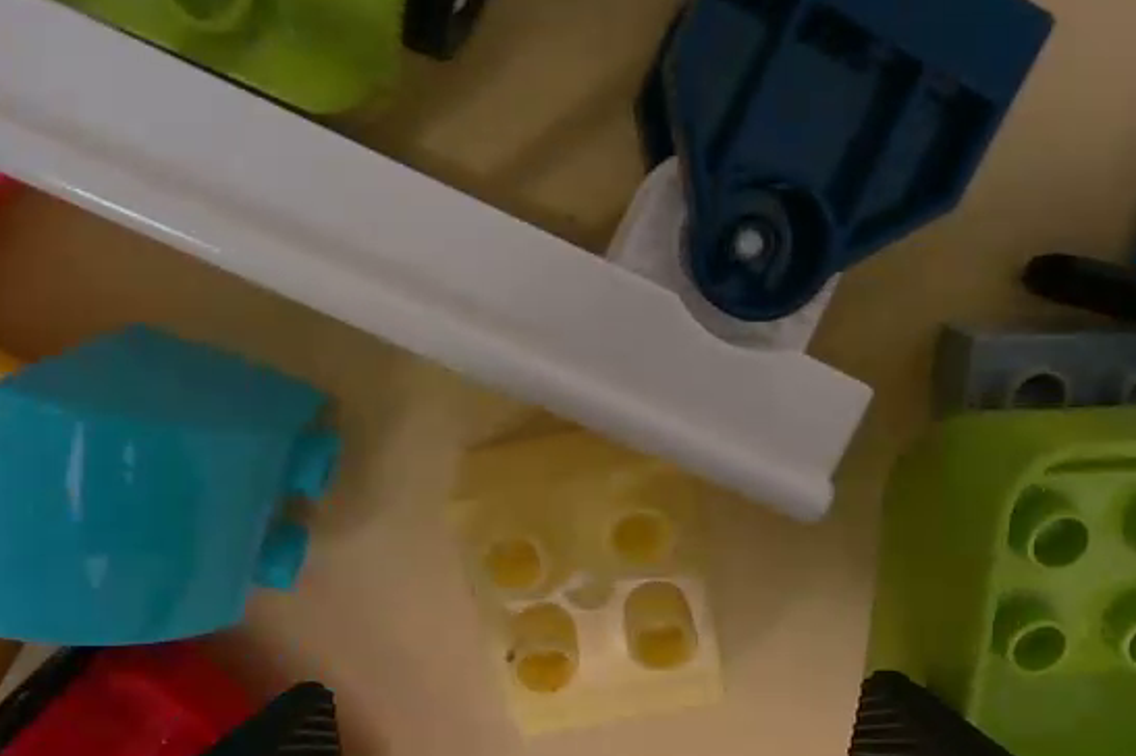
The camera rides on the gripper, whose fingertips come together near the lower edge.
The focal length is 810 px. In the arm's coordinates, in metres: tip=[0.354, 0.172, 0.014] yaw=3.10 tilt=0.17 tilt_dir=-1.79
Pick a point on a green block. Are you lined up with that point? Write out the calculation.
Green block: pixel (1099, 607)
Going straight down, the gripper lands at: (593, 618)
Offset right in the image: about 0.055 m
Offset up in the image: about 0.015 m
Image right, in the arm's axes = (cos(yaw), sin(yaw)) = (cos(3.10), sin(3.10)) = (-0.999, 0.042)
Image up, in the arm's axes = (-sin(yaw), cos(yaw)) = (-0.042, -0.999)
Move = offset right * image right + offset up * image up = 0.055 * (-0.999, 0.042) + 0.015 * (-0.042, -0.999) = (-0.056, -0.013) m
Target = tip + move = (0.354, 0.172) + (-0.056, -0.013) = (0.298, 0.159) m
Length of the move = sqrt((-0.056)^2 + (-0.013)^2) = 0.057 m
Lined up (within 0.02 m)? 0.057 >= 0.02, so no
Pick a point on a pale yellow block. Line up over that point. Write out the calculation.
Pale yellow block: pixel (588, 576)
Going straight down, the gripper lands at: (593, 618)
Offset right in the image: about 0.000 m
Offset up in the image: about 0.006 m
Image right, in the arm's axes = (cos(yaw), sin(yaw)) = (cos(3.10), sin(3.10)) = (-0.999, 0.042)
Image up, in the arm's axes = (-sin(yaw), cos(yaw)) = (-0.042, -0.999)
Move = offset right * image right + offset up * image up = 0.000 * (-0.999, 0.042) + 0.006 * (-0.042, -0.999) = (0.000, -0.006) m
Target = tip + move = (0.354, 0.172) + (0.000, -0.006) = (0.354, 0.166) m
Length of the move = sqrt(0.000^2 + (-0.006)^2) = 0.006 m
Lined up to begin with (within 0.02 m)? 0.006 < 0.02, so yes
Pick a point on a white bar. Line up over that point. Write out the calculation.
White bar: pixel (389, 298)
Going straight down, the gripper lands at: (593, 618)
Offset right in the image: about -0.020 m
Offset up in the image: about 0.050 m
Image right, in the arm's axes = (cos(yaw), sin(yaw)) = (cos(3.10), sin(3.10)) = (-0.999, 0.042)
Image up, in the arm's axes = (-sin(yaw), cos(yaw)) = (-0.042, -0.999)
Move = offset right * image right + offset up * image up = -0.020 * (-0.999, 0.042) + 0.050 * (-0.042, -0.999) = (0.018, -0.051) m
Target = tip + move = (0.354, 0.172) + (0.018, -0.051) = (0.372, 0.121) m
Length of the move = sqrt(0.018^2 + (-0.051)^2) = 0.054 m
Lined up to begin with (within 0.02 m)? 0.054 >= 0.02, so no
